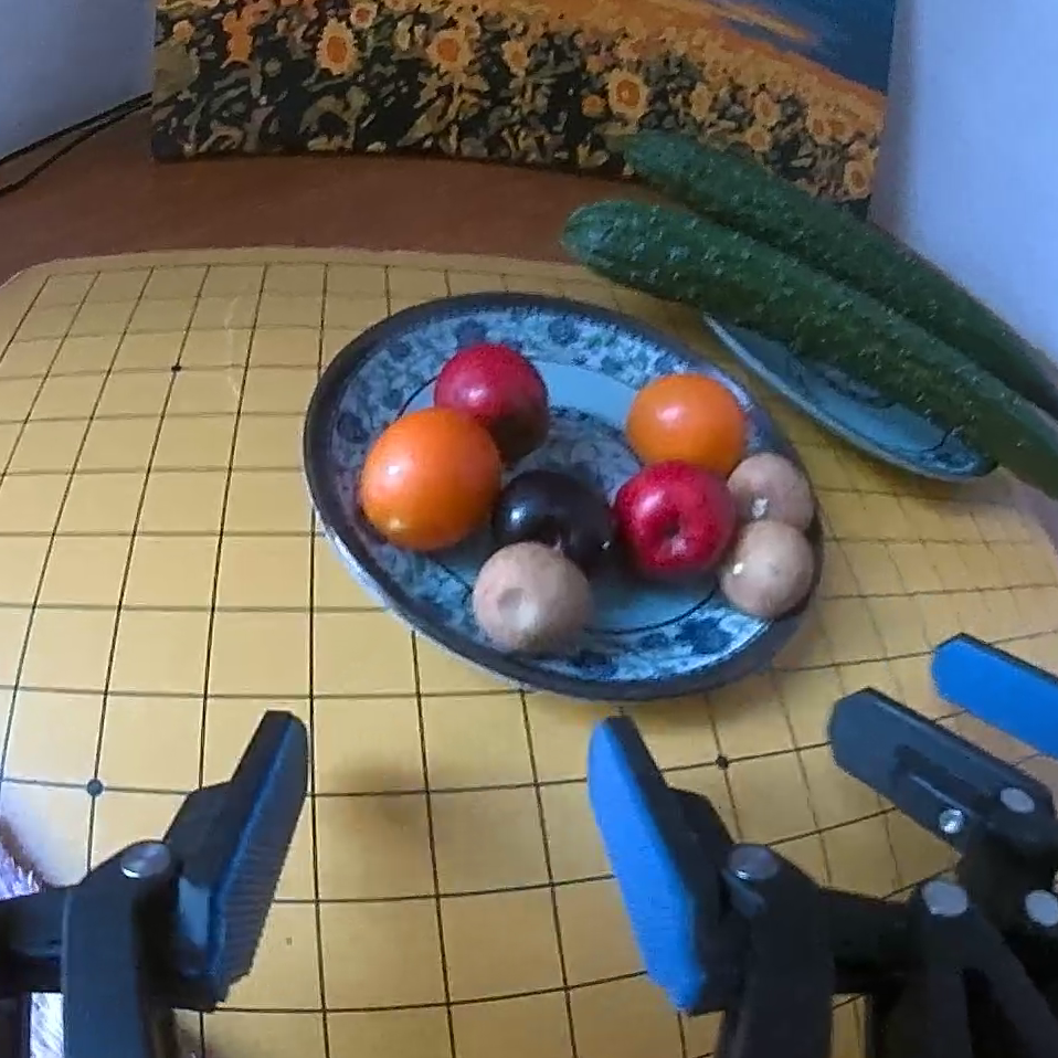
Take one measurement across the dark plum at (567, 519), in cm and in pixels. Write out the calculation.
True span ≈ 2.8 cm
Opposite edges: (498, 499), (614, 534)
Span in pixels = sqrt((614 - 498)^2 + (534 - 499)^2) = 121 px
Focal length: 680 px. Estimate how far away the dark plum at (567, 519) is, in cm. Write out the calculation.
Distance from the camera = focal length * true span / span in pixels = 680 * 2.8 / 121 = 15.7 cm
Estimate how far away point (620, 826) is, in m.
0.095
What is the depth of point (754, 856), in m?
0.072
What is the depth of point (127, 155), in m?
0.314
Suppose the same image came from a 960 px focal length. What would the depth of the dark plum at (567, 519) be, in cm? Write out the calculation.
Distance from the camera = focal length * true span / span in pixels = 960 * 2.8 / 121 = 22.2 cm
